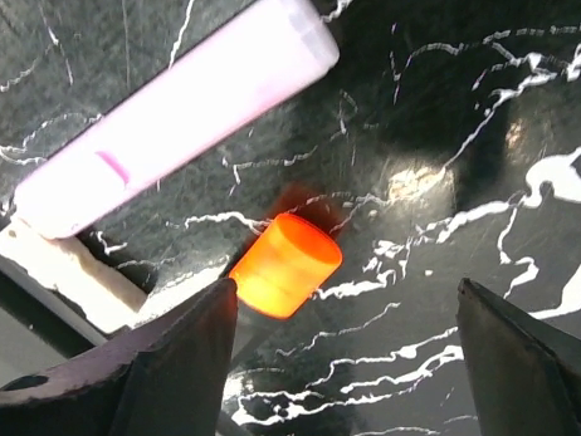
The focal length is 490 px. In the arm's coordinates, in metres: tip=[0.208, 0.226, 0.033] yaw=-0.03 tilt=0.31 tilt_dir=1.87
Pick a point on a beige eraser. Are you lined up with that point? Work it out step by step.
Beige eraser: at (63, 267)
Spot straight below the gripper: (352, 242)
Gap right in the picture ≈ -0.105 m
Gap up in the picture ≈ -0.009 m
Picture right, in the arm's axes = (cos(yaw), sin(yaw)) = (cos(-0.03), sin(-0.03)) = (1.000, -0.030)
Picture up, in the arm's axes = (-sin(yaw), cos(yaw)) = (0.030, 1.000)
Move = gap right · picture right + gap up · picture up = -0.105 · (1.000, -0.030) + (-0.009) · (0.030, 1.000) = (-0.105, -0.006) m
Target = tip + move = (0.208, 0.226) + (-0.105, -0.006) = (0.103, 0.220) m
Length of the move = √((-0.105)² + (-0.006)²) = 0.105 m
Lined up (within 0.02 m)? 0.105 ≥ 0.02, so no
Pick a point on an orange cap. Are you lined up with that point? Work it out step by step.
Orange cap: at (292, 258)
Spot straight below the gripper: (352, 242)
Gap right in the picture ≈ -0.018 m
Gap up in the picture ≈ 0.004 m
Picture right, in the arm's axes = (cos(yaw), sin(yaw)) = (cos(-0.03), sin(-0.03)) = (1.000, -0.030)
Picture up, in the arm's axes = (-sin(yaw), cos(yaw)) = (0.030, 1.000)
Move = gap right · picture right + gap up · picture up = -0.018 · (1.000, -0.030) + 0.004 · (0.030, 1.000) = (-0.018, 0.005) m
Target = tip + move = (0.208, 0.226) + (-0.018, 0.005) = (0.190, 0.231) m
Length of the move = √((-0.018)² + 0.005²) = 0.019 m
Lined up (within 0.02 m)? 0.019 < 0.02, so yes
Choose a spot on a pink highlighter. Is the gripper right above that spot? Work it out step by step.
Pink highlighter: at (276, 48)
Spot straight below the gripper: (352, 242)
Gap right in the picture ≈ -0.017 m
Gap up in the picture ≈ 0.069 m
Picture right, in the arm's axes = (cos(yaw), sin(yaw)) = (cos(-0.03), sin(-0.03)) = (1.000, -0.030)
Picture up, in the arm's axes = (-sin(yaw), cos(yaw)) = (0.030, 1.000)
Move = gap right · picture right + gap up · picture up = -0.017 · (1.000, -0.030) + 0.069 · (0.030, 1.000) = (-0.015, 0.070) m
Target = tip + move = (0.208, 0.226) + (-0.015, 0.070) = (0.193, 0.296) m
Length of the move = √((-0.015)² + 0.070²) = 0.072 m
Lined up (within 0.02 m)? 0.072 ≥ 0.02, so no
